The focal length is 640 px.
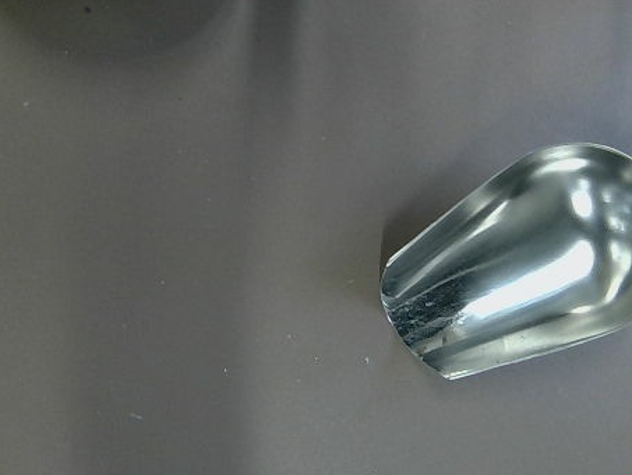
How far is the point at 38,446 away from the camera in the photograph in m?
0.383

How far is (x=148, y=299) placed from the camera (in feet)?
1.248

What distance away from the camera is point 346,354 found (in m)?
0.379

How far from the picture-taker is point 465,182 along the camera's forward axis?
37.5 cm

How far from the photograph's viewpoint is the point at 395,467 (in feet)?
1.244

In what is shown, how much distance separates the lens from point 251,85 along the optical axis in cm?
37.7

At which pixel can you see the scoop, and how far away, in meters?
[533,259], 0.350 meters

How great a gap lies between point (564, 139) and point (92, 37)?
28.3cm

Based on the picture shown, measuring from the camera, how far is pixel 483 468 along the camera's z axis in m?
0.378

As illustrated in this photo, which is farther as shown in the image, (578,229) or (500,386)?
(500,386)

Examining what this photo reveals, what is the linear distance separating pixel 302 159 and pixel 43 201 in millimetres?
149

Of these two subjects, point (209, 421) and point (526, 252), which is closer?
point (526, 252)

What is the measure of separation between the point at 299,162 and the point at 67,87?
5.50 inches

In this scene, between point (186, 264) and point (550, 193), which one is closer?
point (550, 193)

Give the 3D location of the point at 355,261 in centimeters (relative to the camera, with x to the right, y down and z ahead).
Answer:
(2.3, 1.4, 37.7)

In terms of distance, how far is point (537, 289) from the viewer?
1.151 feet

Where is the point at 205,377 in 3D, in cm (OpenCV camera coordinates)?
(-6.3, 8.0, 38.1)

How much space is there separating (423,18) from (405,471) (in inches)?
10.48
